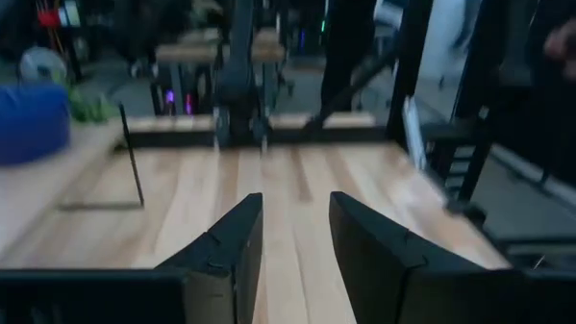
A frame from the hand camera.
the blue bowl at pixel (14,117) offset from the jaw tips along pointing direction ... 209 millimetres
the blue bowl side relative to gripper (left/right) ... Left
